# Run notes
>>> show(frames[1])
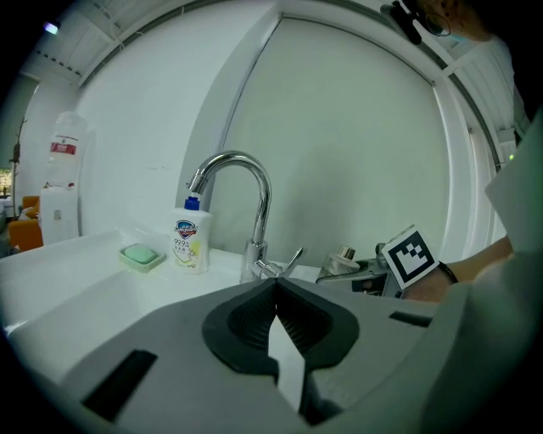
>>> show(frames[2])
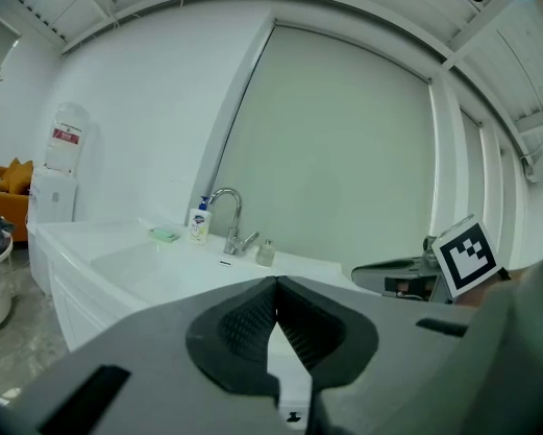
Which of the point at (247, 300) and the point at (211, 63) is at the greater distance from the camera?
The more distant is the point at (211, 63).
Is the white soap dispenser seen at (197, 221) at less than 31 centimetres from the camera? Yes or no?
no
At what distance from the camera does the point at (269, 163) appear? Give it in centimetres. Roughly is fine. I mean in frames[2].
Around 84 centimetres.
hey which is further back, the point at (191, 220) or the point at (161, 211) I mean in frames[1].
The point at (161, 211) is further away.
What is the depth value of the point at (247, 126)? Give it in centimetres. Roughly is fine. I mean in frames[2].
Close to 83 centimetres.
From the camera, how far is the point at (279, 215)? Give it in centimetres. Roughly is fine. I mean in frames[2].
85 centimetres or so.
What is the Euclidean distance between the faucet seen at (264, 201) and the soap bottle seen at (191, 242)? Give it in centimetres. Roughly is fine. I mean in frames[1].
They're about 17 centimetres apart.
